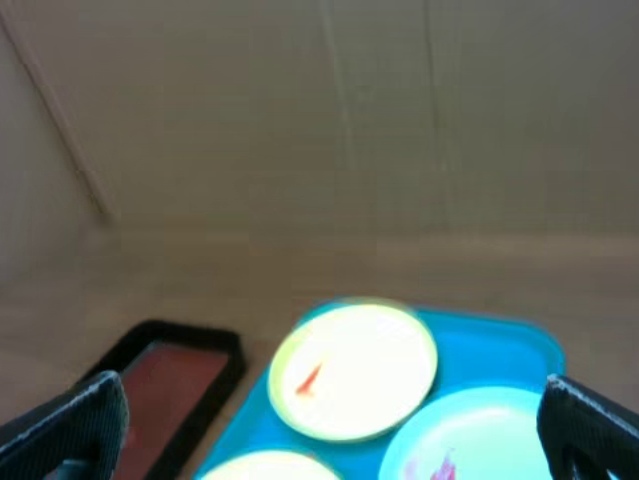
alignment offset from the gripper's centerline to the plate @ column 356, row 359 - 27 millimeters right, 257 millimeters down
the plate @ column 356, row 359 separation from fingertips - 410 millimeters
